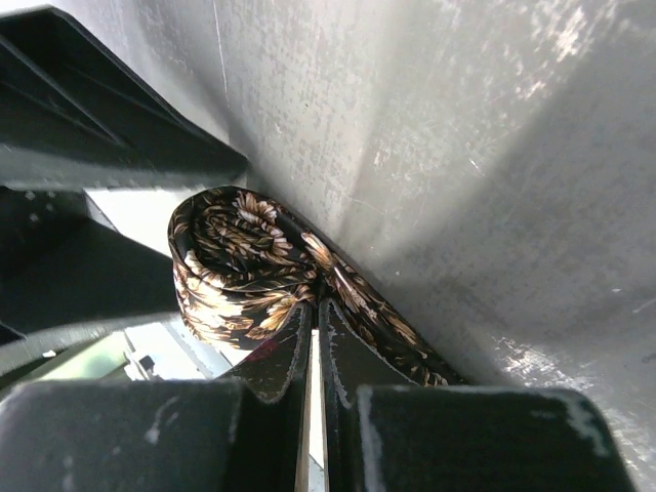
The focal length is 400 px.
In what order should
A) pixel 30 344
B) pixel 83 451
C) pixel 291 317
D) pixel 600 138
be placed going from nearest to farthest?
pixel 83 451
pixel 600 138
pixel 291 317
pixel 30 344

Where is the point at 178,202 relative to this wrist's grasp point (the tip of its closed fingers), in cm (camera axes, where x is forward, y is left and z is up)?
(6.8, 7.7, 4.6)

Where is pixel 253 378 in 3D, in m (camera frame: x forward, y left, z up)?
(0.076, 0.014, -0.024)

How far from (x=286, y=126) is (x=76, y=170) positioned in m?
0.059

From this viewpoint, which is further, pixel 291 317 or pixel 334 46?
pixel 291 317

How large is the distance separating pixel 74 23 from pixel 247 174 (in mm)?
71

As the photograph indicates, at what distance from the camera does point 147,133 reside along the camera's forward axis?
4.63 inches

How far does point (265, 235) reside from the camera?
137mm

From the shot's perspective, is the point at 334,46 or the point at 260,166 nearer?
the point at 334,46

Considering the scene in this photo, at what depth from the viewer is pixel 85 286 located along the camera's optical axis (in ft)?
0.540

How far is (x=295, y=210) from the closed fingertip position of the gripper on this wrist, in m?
0.036

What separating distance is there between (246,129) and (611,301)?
0.109 m

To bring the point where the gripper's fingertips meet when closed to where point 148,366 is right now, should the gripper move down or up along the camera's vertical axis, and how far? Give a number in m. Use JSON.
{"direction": "down", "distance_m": 0.200}

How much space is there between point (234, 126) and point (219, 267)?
0.157 feet

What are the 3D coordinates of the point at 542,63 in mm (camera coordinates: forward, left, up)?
(61, -33, 29)

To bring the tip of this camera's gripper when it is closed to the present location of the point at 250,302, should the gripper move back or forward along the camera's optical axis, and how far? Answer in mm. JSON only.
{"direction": "back", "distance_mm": 20}

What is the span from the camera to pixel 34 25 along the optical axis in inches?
4.84

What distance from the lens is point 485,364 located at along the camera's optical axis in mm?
108

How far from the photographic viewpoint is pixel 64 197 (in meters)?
0.177

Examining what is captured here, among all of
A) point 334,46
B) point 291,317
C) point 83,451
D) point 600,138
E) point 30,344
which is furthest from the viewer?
point 30,344

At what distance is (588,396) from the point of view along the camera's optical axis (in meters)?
0.089

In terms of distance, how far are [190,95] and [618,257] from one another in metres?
0.140

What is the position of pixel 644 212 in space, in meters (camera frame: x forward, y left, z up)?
(0.062, -0.049, 0.006)

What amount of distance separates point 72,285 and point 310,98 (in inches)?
5.09

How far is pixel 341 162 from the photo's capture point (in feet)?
0.350

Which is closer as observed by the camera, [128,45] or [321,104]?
[321,104]

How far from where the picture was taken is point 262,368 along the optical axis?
8.2cm
